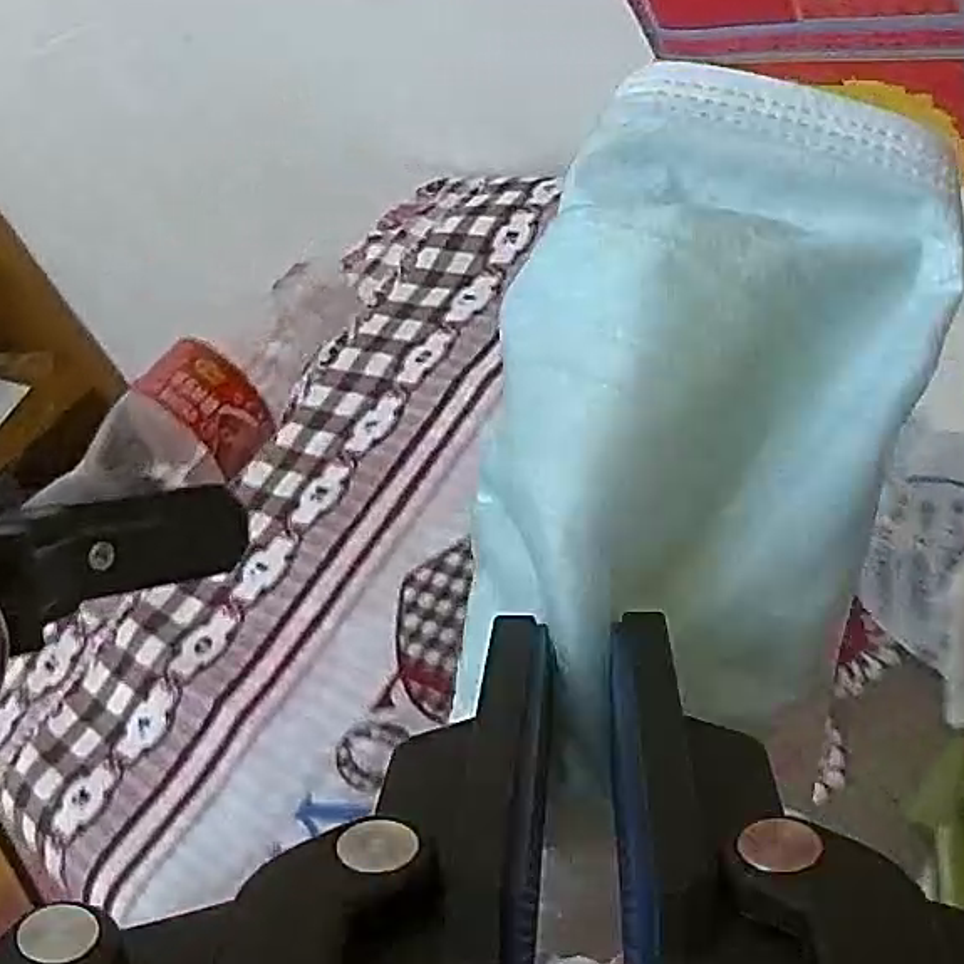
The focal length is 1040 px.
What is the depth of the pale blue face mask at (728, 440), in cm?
12.9
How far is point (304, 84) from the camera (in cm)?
59.0
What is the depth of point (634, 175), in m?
0.129
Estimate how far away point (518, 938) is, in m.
0.072
